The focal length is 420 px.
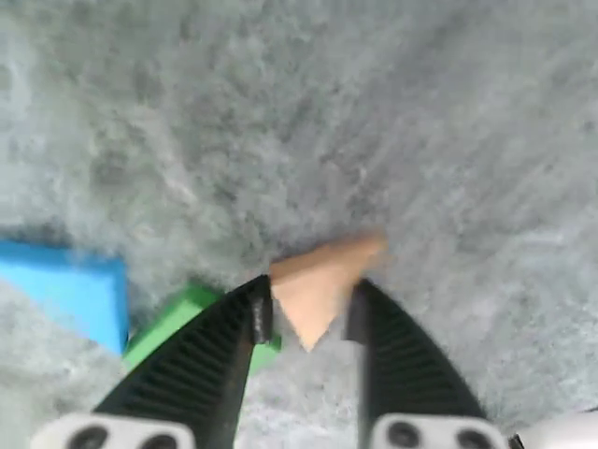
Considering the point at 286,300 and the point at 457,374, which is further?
the point at 286,300

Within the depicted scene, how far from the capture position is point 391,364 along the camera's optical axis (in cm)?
9.3

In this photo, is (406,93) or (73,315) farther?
(73,315)

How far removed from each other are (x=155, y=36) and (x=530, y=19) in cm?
8.0

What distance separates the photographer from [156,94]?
9.4 centimetres

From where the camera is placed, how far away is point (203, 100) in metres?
0.096

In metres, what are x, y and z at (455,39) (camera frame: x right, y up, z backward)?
(0.032, 0.040, -0.093)

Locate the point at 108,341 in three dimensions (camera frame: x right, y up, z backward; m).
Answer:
(-0.060, -0.035, -0.127)

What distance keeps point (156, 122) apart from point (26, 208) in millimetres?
43

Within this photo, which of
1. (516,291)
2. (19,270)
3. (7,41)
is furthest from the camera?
(516,291)

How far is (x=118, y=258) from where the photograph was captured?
11.8 centimetres

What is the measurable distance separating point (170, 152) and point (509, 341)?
12.8 cm

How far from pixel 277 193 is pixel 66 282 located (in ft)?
0.202

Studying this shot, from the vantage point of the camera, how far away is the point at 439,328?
0.143 meters

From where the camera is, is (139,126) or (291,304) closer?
(139,126)

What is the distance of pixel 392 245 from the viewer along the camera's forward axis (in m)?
0.122

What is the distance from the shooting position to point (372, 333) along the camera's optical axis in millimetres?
103

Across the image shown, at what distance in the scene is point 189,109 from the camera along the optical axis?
0.097 metres

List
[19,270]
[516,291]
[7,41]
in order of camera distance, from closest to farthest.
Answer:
[7,41], [19,270], [516,291]

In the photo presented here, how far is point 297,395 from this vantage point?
0.517 feet

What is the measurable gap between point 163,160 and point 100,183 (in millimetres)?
18

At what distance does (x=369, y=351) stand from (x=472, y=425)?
0.086ft

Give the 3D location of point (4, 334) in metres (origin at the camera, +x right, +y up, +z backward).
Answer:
(-0.095, -0.034, -0.132)
